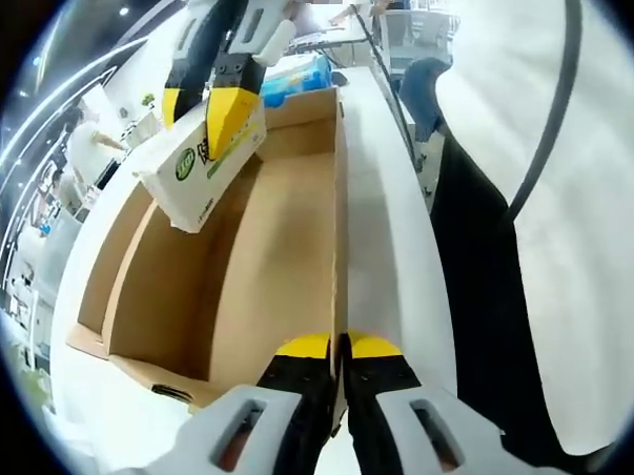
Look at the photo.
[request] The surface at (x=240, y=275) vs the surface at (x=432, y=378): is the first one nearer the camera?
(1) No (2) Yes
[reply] 1
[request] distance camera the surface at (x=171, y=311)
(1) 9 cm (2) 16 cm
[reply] 2
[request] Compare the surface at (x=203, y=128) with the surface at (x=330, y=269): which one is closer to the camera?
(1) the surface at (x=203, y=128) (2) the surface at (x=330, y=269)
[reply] 1
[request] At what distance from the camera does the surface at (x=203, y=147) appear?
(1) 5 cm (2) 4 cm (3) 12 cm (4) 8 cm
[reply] 3
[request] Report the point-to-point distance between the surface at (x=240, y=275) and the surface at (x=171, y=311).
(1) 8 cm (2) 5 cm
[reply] 1
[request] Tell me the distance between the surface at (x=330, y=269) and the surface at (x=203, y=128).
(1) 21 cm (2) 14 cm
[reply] 2
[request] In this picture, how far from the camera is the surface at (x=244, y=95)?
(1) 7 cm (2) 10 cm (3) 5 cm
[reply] 2
